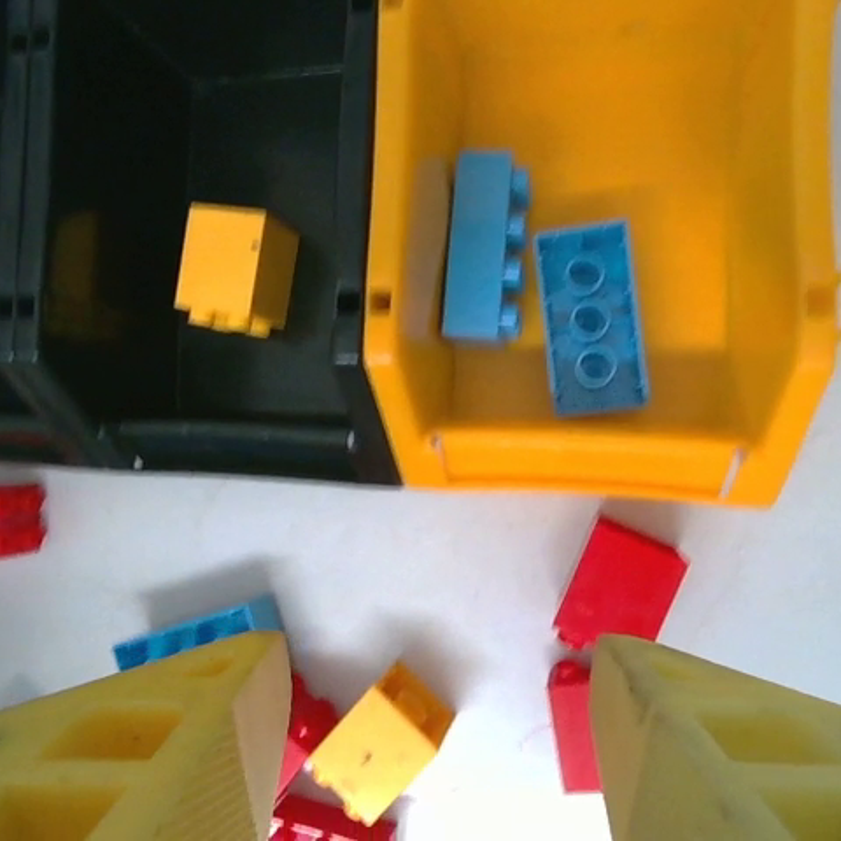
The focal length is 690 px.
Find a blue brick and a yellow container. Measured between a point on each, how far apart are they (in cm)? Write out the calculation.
Blue brick: pixel (584, 263), depth ≈ 23.6 cm
Yellow container: pixel (673, 118), depth ≈ 25.0 cm
Gap across the image ≈ 6.7 cm
Depth gap = 25.0 − 23.6 = 1.4 cm
Total distance = √(gap across the image² + depth gap²) = √(6.7² + 1.4²) = 6.8 cm
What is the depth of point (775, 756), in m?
0.072
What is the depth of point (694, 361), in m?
0.247
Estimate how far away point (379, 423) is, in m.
0.218
